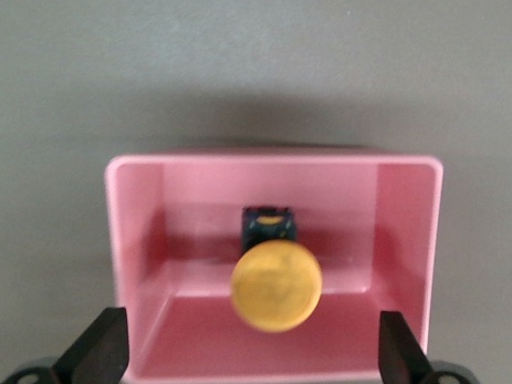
To get the pink plastic tray located at (365, 207) more centred, should the arm rotate the camera a bit right?
Yes.
Is the pink plastic tray located at (365, 207) closer to the image's right edge than to its left edge?
Yes.
